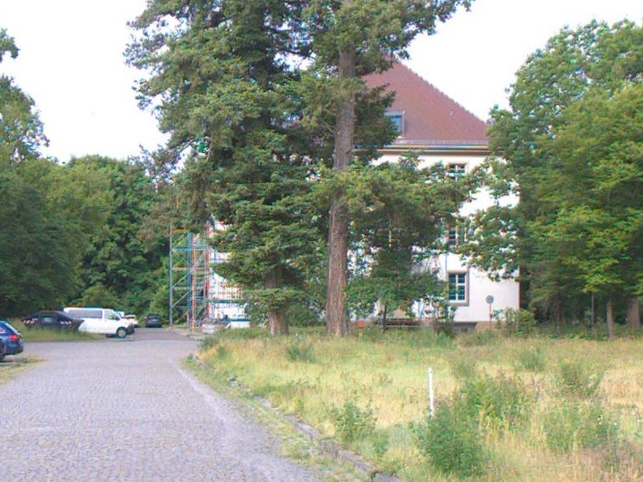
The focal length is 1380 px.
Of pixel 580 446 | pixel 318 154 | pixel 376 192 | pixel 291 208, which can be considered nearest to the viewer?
pixel 580 446

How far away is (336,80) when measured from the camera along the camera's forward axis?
2082 inches

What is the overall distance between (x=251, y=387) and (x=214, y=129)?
2558 centimetres

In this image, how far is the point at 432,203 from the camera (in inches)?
2068

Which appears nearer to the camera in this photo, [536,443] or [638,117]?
[536,443]

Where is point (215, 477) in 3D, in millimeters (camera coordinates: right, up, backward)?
(-1029, -2200, -13342)

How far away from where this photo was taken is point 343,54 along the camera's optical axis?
5179cm

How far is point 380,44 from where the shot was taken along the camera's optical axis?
171ft

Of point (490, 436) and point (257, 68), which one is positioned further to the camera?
point (257, 68)

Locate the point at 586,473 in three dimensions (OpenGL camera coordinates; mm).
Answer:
(2208, -1862, -11639)

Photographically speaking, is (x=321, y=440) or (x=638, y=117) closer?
(x=321, y=440)

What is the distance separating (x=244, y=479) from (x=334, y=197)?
3939cm

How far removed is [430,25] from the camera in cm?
5841

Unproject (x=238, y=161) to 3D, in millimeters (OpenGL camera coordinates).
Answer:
(-3284, 2995, -54562)

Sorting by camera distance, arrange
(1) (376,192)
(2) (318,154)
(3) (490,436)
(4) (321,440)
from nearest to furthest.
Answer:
1. (3) (490,436)
2. (4) (321,440)
3. (1) (376,192)
4. (2) (318,154)

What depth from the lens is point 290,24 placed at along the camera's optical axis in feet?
192

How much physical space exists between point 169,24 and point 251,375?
30.1 meters

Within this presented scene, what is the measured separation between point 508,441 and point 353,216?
39350 millimetres

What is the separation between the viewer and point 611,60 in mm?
81069

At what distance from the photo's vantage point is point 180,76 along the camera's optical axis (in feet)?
179

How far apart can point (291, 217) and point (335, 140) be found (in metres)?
3.41

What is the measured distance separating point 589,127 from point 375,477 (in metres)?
51.6

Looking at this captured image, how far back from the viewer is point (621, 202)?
62.5 metres
